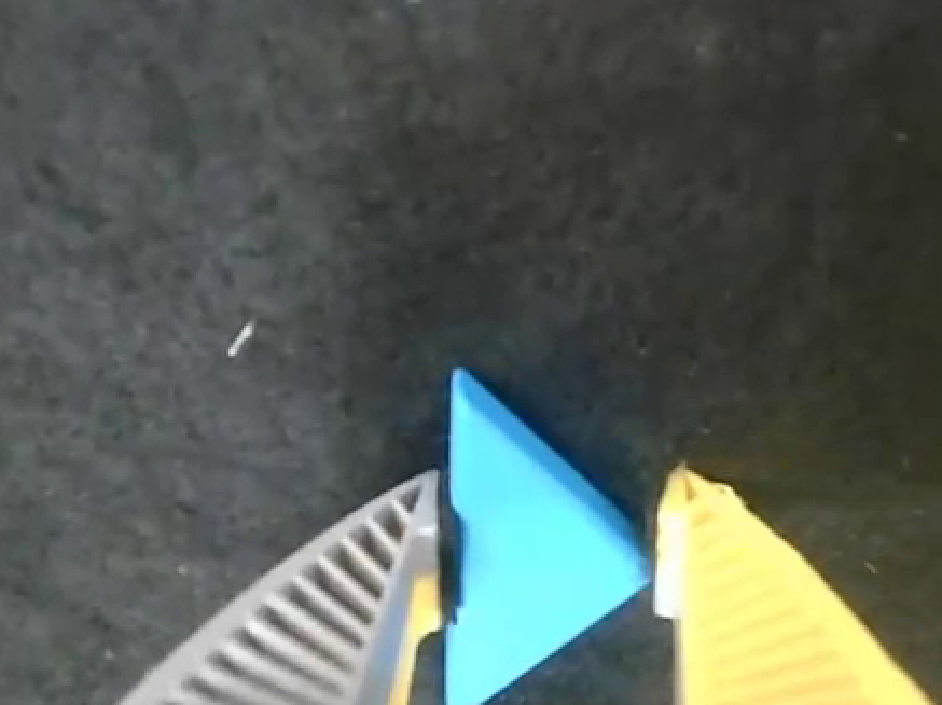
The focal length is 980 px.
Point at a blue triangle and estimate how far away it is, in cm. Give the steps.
Pixel: (548, 550)
Edge pixels: (462, 545), (637, 549)
Size in the image = sqrt((637 - 462)^2 + (549 - 545)^2) = 175 px
Real size ≈ 1.9 cm
Distance from the camera = focal length * real size / size in the image = 980 * 1.9 / 175 = 10.6 cm
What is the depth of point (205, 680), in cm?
8.9
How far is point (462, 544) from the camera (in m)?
0.11
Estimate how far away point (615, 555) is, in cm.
10.9
